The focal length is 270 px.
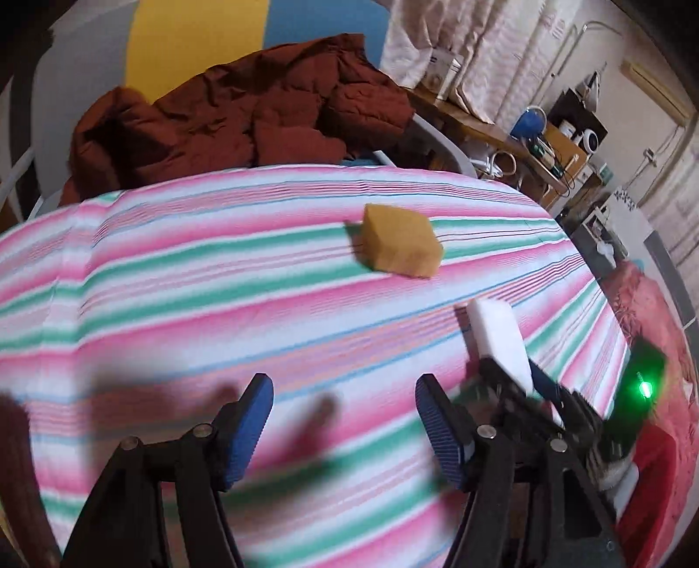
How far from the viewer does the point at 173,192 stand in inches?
8.63

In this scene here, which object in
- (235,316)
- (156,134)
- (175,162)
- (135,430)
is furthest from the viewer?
(175,162)

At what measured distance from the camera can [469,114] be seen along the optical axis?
32.07 inches

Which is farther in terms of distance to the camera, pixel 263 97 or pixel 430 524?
pixel 263 97

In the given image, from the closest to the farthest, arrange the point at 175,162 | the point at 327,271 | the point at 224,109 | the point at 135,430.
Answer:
the point at 135,430
the point at 327,271
the point at 175,162
the point at 224,109

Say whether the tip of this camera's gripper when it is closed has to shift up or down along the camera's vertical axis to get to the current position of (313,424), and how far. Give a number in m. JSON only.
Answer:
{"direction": "down", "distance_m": 0.038}

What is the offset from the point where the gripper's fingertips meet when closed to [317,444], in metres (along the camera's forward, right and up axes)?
(0.017, -0.015, -0.050)

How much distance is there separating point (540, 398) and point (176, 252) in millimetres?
360

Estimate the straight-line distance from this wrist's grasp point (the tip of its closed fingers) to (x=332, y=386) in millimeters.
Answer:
44

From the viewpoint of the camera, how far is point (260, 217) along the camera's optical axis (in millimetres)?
228

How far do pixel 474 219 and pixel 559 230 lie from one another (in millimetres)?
366

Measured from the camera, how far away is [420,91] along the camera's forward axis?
2.567ft

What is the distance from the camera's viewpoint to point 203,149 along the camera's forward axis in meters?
0.452

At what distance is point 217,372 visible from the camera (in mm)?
152

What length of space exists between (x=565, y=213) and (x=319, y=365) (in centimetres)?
262.0

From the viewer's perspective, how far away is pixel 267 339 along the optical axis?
17.4 centimetres

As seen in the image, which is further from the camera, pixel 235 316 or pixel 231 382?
pixel 235 316

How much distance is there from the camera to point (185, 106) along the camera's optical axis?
42.6 centimetres

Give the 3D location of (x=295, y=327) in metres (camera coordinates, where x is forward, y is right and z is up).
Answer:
(0.184, -0.033, -0.016)

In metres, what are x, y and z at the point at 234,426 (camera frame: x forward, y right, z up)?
(0.079, -0.037, -0.041)

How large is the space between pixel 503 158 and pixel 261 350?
3.958ft

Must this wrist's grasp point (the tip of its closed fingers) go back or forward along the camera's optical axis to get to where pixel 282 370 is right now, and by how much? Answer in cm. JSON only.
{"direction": "forward", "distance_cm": 3.5}

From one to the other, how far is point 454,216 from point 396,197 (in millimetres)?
85

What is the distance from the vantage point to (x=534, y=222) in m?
0.415

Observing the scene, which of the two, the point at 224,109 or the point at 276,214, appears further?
the point at 224,109

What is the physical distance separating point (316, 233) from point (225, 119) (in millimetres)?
547

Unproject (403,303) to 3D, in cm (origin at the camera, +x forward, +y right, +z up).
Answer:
(22.1, 5.1, 0.1)
